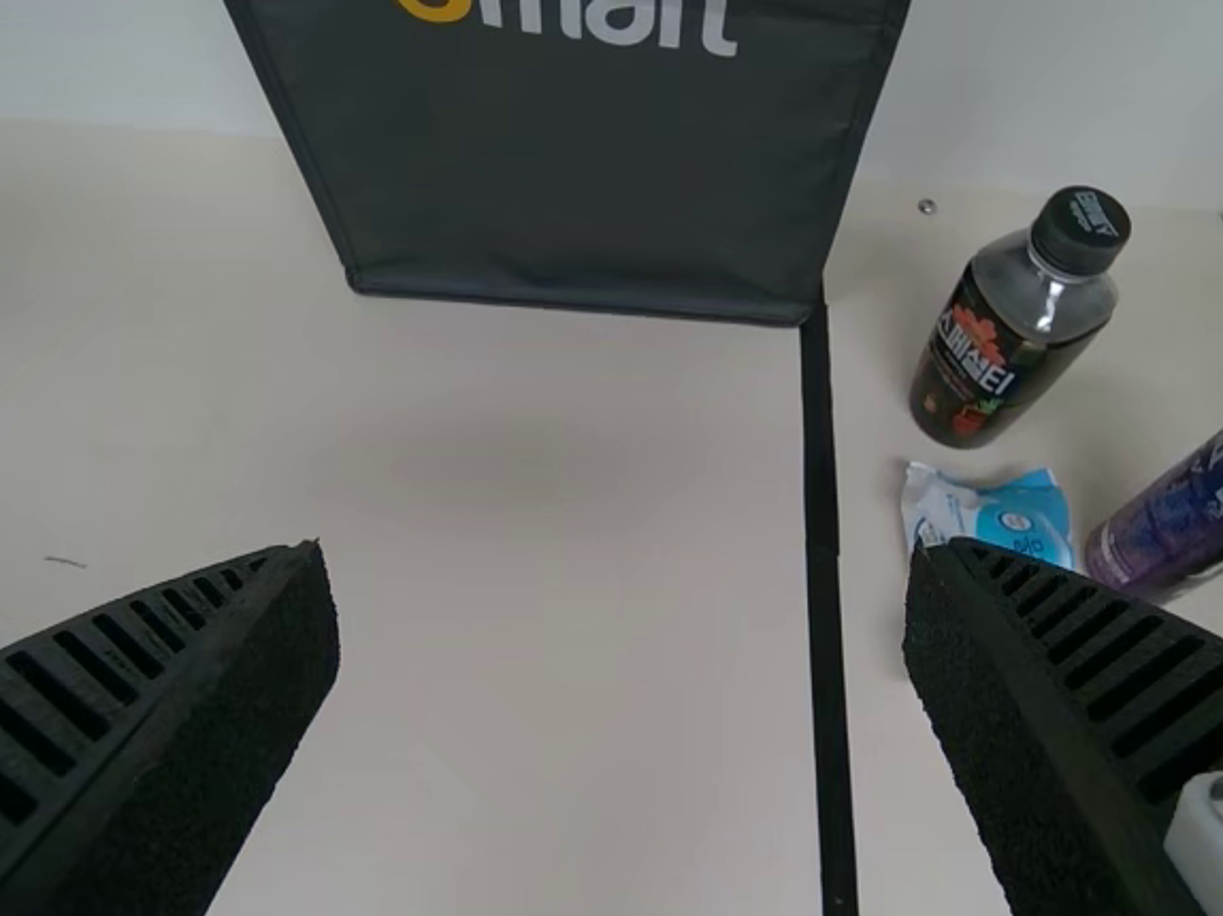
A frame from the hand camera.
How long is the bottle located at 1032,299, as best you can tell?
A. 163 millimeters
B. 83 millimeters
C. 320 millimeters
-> A
